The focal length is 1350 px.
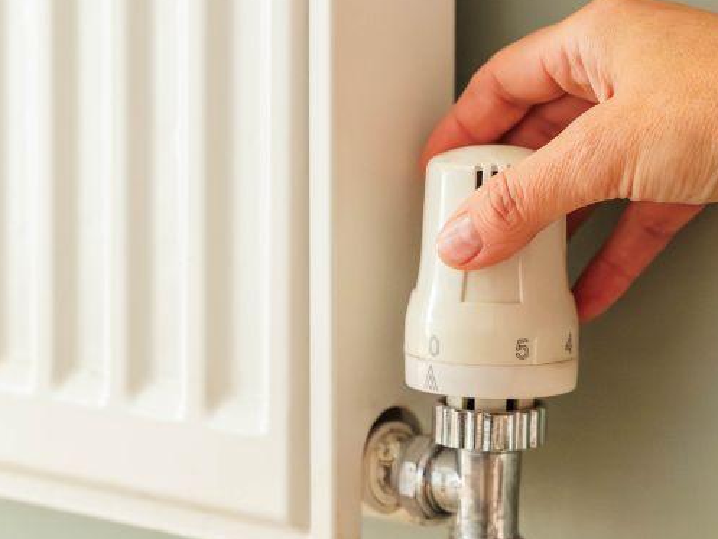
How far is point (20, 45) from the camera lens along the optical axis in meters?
0.63

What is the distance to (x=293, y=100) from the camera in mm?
537

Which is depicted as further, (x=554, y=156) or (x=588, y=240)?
(x=588, y=240)

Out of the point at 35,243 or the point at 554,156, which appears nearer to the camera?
the point at 554,156

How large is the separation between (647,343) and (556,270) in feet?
0.26

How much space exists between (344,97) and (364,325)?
95 millimetres

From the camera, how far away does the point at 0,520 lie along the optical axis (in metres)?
0.81

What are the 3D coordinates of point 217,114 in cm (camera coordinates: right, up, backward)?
(-6, 6, -56)

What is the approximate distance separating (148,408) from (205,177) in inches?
4.2

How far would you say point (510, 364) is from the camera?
20.3 inches

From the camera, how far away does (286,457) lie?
1.82ft

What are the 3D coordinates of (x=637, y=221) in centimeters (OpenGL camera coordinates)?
(11, 2, -55)

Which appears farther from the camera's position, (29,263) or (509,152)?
(29,263)

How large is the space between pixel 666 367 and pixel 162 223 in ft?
0.74

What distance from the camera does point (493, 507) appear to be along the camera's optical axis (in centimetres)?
55

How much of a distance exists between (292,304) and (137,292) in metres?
0.08

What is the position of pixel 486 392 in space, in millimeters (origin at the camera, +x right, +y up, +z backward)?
(49, -47, -520)

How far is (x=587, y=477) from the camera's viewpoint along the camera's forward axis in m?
0.61

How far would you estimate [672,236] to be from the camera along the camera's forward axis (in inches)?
22.3

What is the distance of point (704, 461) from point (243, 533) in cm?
20

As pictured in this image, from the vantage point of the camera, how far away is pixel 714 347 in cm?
57
